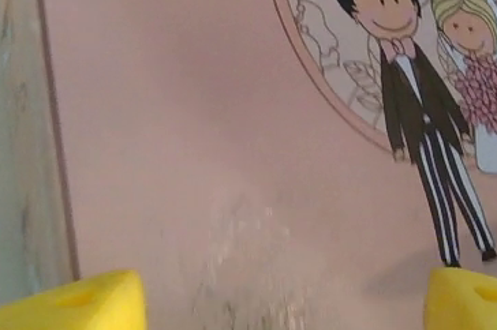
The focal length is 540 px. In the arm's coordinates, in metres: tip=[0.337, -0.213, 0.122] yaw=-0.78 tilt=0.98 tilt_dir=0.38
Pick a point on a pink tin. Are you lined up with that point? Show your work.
Pink tin: pixel (179, 45)
Where the gripper would land, going straight down: (236, 301)
Error right in the image: about -0.017 m
Error up in the image: about 0.052 m
Image right, in the arm's axes = (cos(yaw), sin(yaw)) = (cos(-0.78), sin(-0.78)) = (0.711, -0.703)
Image up, in the arm's axes = (-sin(yaw), cos(yaw)) = (0.703, 0.711)
Move = error right * image right + error up * image up = -0.017 * (0.711, -0.703) + 0.052 * (0.703, 0.711) = (0.024, 0.049) m
Target = tip + move = (0.337, -0.213) + (0.024, 0.049) = (0.361, -0.164) m
Distance to move = sqrt(0.024^2 + 0.049^2) = 0.055 m
Lined up (within 0.02 m)? 0.055 >= 0.02, so no
